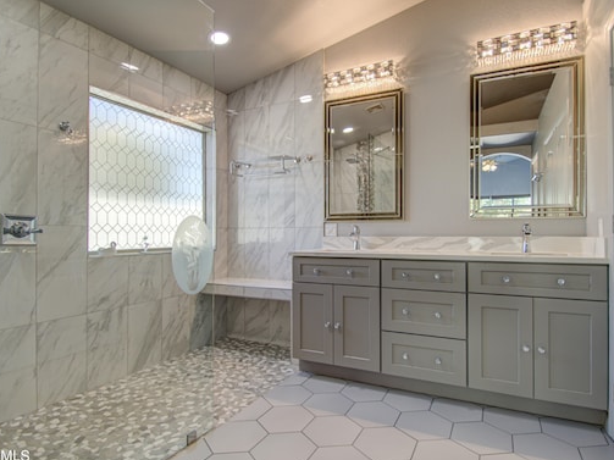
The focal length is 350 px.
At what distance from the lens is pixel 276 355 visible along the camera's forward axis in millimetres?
2960

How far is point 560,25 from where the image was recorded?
2081mm

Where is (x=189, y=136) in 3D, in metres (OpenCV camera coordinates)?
(-0.98, -0.80, 3.01)

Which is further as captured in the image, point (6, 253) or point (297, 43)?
point (297, 43)

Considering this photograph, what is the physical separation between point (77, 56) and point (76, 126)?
1.42 ft

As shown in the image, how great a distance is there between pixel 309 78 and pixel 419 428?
2752 mm

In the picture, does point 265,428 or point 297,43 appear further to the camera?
point 297,43

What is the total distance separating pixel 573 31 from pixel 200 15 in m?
2.41

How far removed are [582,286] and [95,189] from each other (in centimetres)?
290

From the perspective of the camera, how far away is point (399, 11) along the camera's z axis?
263cm

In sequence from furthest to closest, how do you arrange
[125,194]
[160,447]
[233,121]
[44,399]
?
1. [233,121]
2. [125,194]
3. [44,399]
4. [160,447]

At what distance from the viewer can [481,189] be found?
7.66ft

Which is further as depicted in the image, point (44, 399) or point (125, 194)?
point (125, 194)

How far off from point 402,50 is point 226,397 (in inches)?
109

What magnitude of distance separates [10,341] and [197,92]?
206 centimetres

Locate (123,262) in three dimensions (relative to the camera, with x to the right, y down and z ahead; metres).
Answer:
(-1.26, 0.23, 2.54)

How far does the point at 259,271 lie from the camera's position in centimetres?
336

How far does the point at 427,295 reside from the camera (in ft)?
6.78

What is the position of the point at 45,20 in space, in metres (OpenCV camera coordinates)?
(-1.49, -1.21, 2.08)

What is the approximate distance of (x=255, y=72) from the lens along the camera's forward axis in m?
3.22

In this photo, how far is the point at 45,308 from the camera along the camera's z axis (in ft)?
7.04

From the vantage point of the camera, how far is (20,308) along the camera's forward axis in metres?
2.05

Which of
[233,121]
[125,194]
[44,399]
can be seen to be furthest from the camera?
[233,121]
